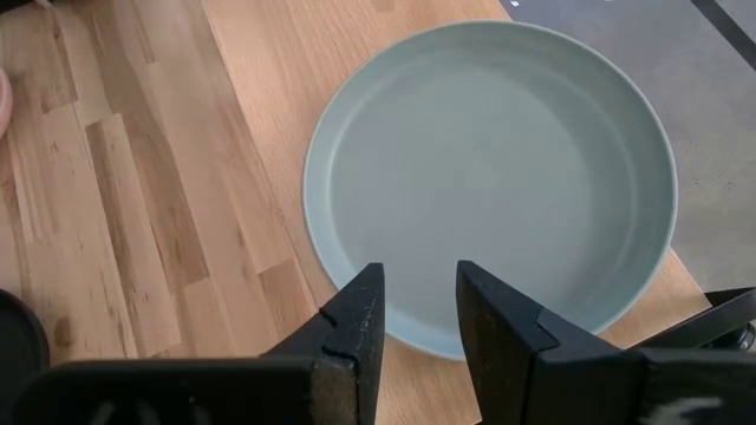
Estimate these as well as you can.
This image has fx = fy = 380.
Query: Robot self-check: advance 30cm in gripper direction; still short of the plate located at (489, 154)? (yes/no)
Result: no
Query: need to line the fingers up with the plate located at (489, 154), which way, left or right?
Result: right
